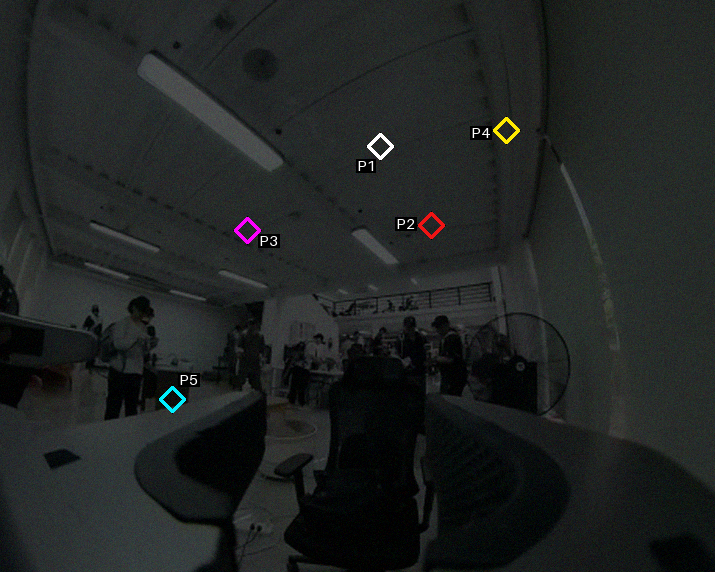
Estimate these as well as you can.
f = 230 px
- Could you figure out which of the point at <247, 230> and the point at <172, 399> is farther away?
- the point at <247, 230>
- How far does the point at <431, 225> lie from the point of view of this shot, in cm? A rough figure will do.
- 338 centimetres
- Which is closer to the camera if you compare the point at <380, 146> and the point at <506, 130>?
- the point at <506, 130>
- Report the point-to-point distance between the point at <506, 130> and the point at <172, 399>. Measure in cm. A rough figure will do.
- 487 centimetres
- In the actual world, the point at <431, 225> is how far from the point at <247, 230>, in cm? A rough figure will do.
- 286 centimetres
